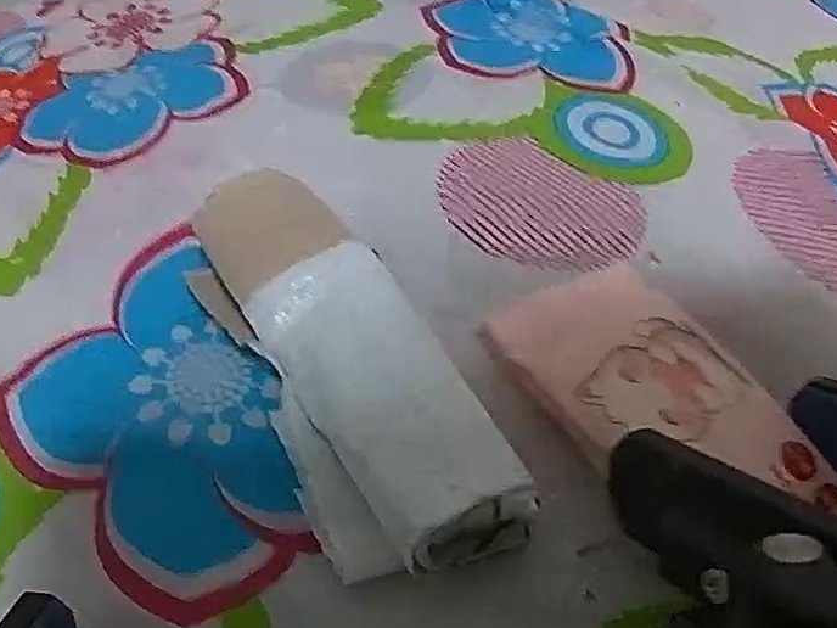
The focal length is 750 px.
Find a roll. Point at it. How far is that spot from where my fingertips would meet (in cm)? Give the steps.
Where the fingertips would meet: at (362, 588), depth ~ 13.1 cm
Roll: at (370, 396), depth ~ 12.8 cm
Ahead = object depth - fingertip depth = 12.8 - 13.1 = -0.3 cm
Right of the fingertips ~ 0.1 cm
Down from the fingertips ~ -3.4 cm
Straight-line distance = sqrt(ahead**2 + right**2 + down**2) = sqrt((-0.3)**2 + 0.1**2 + (-3.4)**2) = 3.4 cm
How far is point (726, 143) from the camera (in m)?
0.201
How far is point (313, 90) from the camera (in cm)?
21.3
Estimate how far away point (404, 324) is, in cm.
13.6
